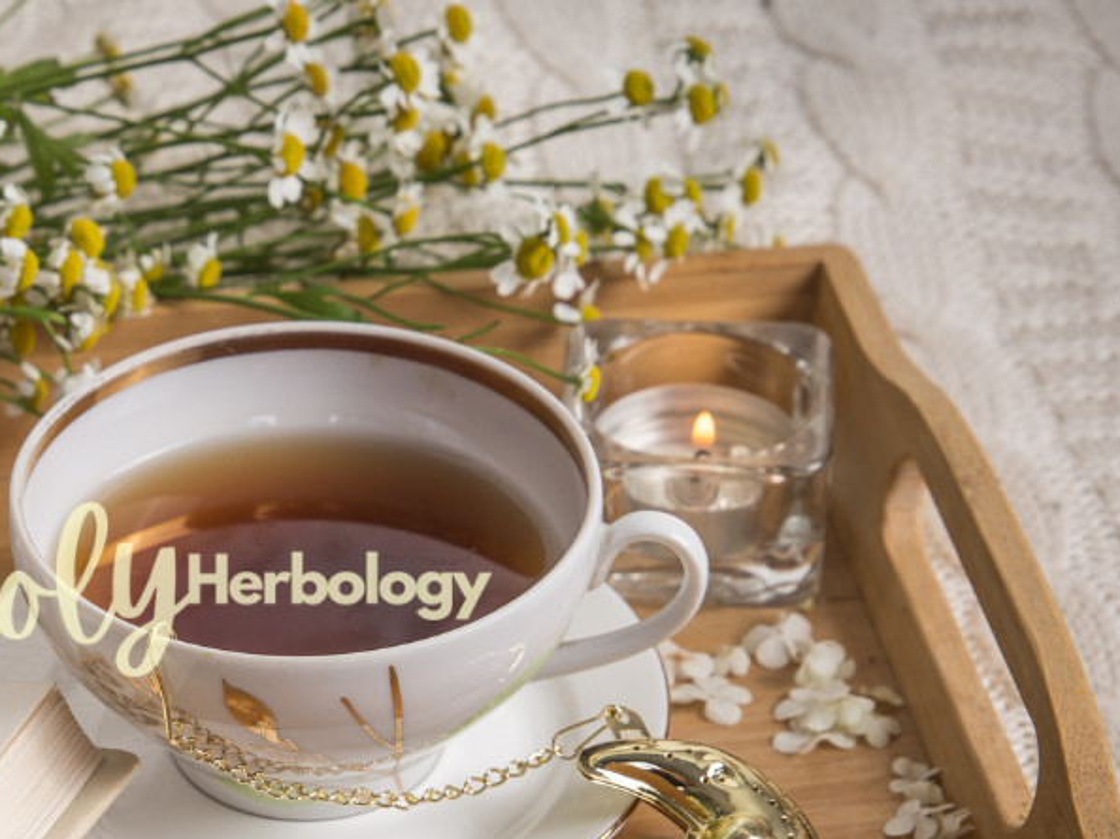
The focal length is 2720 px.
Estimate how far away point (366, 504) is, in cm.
52.0
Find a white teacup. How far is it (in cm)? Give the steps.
Location: (362, 683)
Endpoints: (8, 506), (698, 596)
Apparent size = √((698 − 8)² + (596 − 506)²) = 696 px
Real size ≈ 12.7 cm
Depth = focal length × real size ÷ apparent size = 2720 × 12.7 ÷ 696 = 49.6 cm
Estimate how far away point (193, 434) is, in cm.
52.5
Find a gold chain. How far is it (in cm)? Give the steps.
Location: (383, 798)
Endpoints: (176, 749), (643, 728)
Apparent size = √((643 − 176)² + (749 − 728)²) = 467 px
Real size ≈ 8.4 cm
Depth = focal length × real size ÷ apparent size = 2720 × 8.4 ÷ 467 = 48.9 cm
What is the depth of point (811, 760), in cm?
53.5
